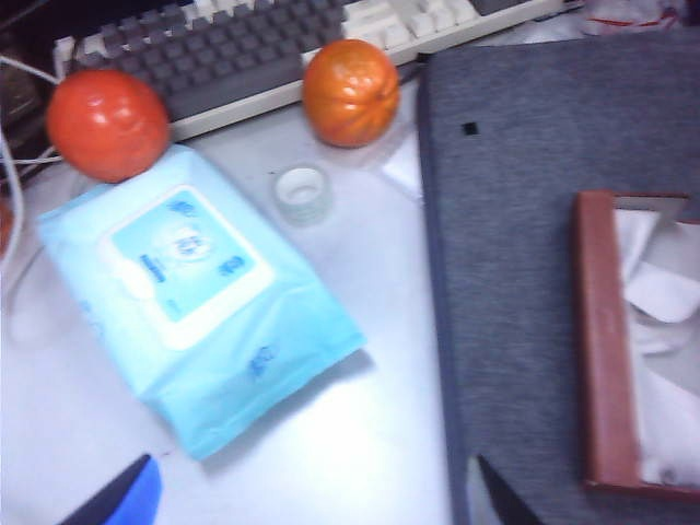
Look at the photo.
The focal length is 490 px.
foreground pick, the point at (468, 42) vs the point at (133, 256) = point at (133, 256)
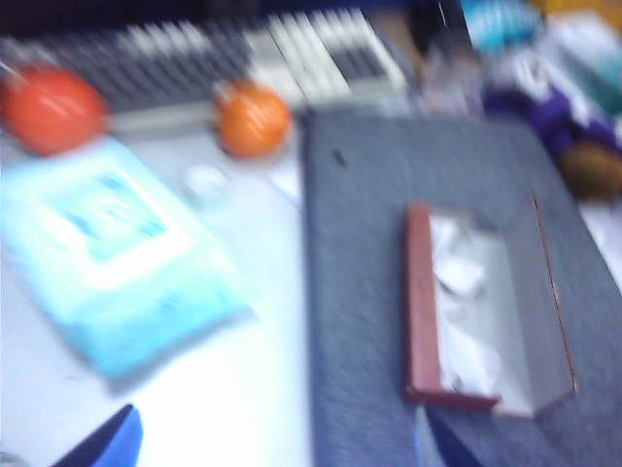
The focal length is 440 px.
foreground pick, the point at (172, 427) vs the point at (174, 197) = point at (172, 427)
